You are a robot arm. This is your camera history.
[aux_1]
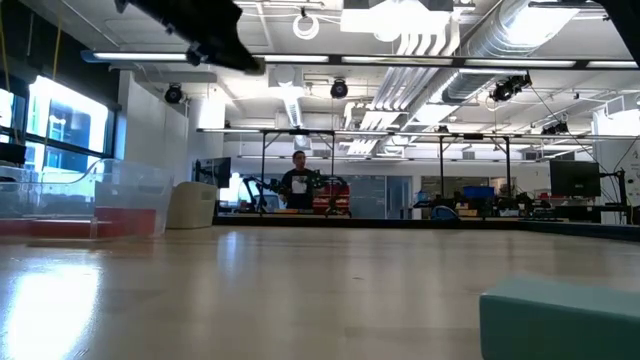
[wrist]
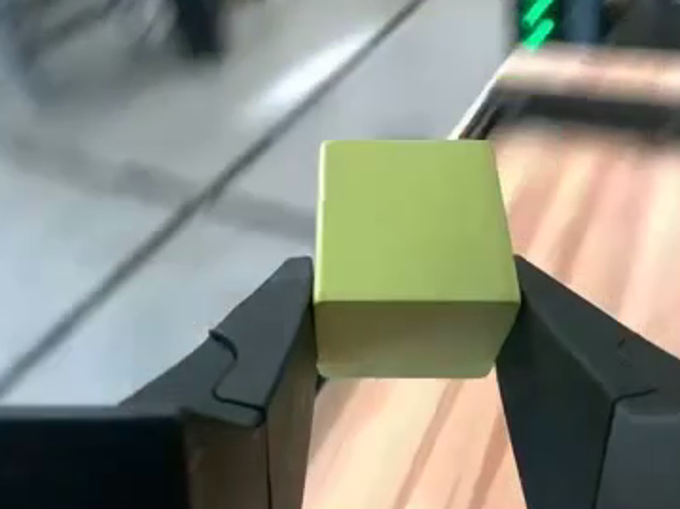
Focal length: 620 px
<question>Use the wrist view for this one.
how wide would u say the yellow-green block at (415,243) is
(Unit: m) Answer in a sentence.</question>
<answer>It's about 0.030 m across.</answer>
